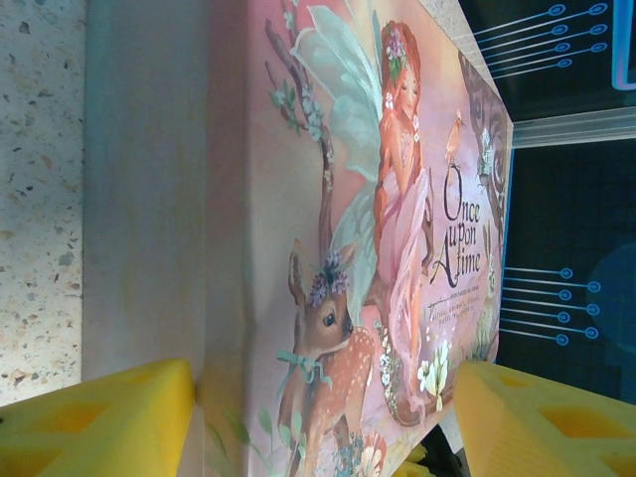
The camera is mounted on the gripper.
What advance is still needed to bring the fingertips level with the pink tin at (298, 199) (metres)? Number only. 0.019
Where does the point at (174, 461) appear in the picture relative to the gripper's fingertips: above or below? below
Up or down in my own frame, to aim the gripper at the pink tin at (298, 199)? up
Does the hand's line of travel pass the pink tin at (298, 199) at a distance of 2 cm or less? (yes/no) no
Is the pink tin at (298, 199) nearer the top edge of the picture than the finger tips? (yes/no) yes
